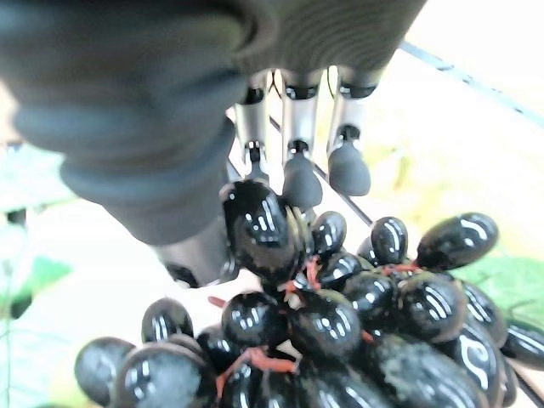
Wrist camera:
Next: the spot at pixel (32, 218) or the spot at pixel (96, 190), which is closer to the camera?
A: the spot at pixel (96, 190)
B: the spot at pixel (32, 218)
A: the spot at pixel (96, 190)
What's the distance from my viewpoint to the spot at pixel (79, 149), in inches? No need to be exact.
2 inches
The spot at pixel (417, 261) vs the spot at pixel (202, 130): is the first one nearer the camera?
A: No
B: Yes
A: No
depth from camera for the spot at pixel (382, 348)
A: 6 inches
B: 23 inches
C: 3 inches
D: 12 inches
C: 3 inches
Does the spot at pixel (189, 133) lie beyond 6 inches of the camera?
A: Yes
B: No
B: No
